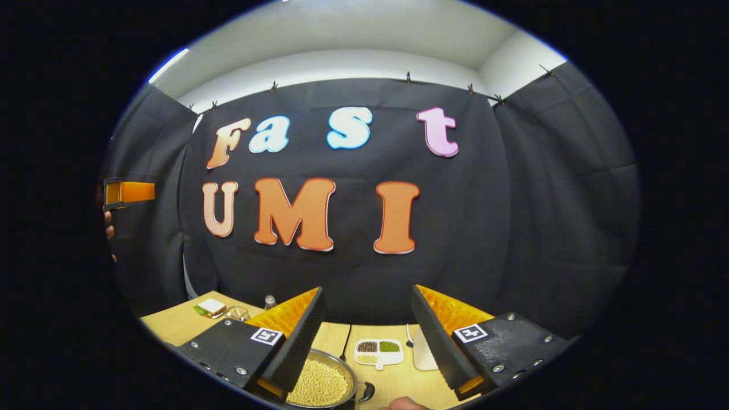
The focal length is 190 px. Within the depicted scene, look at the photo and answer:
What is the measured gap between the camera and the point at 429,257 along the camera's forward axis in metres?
0.623

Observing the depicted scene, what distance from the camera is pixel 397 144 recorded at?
64.4 cm

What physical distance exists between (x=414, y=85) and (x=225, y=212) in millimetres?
1110

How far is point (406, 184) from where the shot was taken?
63.3cm

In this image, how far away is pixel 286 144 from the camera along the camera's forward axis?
2.206 feet

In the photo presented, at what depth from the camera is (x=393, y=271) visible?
0.624 metres

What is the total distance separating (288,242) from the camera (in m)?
0.640

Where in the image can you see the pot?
(322, 385)

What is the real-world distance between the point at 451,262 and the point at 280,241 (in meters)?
0.670

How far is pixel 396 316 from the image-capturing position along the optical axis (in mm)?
612

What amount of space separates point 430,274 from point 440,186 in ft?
1.244

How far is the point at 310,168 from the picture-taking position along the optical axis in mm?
659

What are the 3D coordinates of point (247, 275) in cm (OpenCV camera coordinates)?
(-53.0, 35.8, 64.6)

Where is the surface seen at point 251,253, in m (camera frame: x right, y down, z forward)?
(-0.487, 0.234, 0.650)

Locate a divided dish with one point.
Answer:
(377, 351)

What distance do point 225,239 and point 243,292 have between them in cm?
30.5
